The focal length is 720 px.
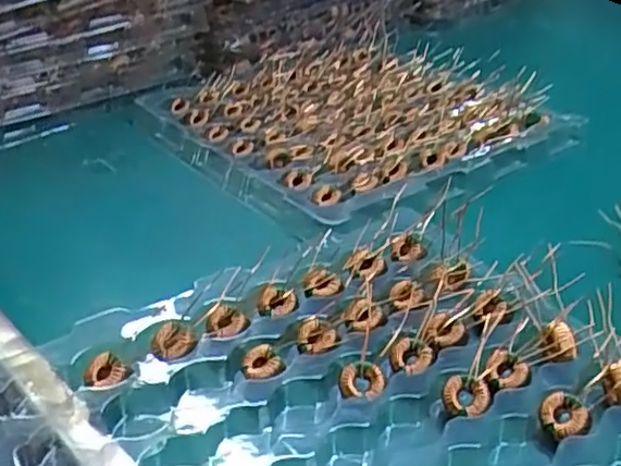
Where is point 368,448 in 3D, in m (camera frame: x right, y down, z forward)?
(0.026, 0.097, 0.322)

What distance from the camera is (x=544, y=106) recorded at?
62.7 cm

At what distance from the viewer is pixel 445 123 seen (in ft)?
1.992

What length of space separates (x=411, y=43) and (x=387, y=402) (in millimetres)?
574

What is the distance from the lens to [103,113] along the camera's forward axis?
26.58 inches

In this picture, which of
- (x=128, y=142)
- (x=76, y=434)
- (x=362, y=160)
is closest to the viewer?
(x=76, y=434)

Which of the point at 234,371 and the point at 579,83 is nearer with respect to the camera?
the point at 234,371

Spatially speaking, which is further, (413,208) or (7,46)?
(7,46)

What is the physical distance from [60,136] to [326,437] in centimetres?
44.7

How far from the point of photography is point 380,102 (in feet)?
2.163

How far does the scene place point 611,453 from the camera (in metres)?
0.314

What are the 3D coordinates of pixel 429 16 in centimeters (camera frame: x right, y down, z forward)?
(16.1, -29.3, 96.7)

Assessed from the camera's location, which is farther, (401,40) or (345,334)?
(401,40)

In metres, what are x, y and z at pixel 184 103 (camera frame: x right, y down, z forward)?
(-0.116, -0.119, 0.660)

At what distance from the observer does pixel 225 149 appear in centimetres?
57.1

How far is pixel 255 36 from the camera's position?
793 mm

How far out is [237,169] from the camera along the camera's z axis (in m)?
0.554

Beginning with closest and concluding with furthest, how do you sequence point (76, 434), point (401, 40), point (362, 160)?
point (76, 434), point (362, 160), point (401, 40)

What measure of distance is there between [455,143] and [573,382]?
0.905ft

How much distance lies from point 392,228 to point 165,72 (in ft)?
1.194

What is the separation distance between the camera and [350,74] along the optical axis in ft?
2.349

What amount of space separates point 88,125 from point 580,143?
0.439m

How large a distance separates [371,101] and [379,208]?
20.7 cm
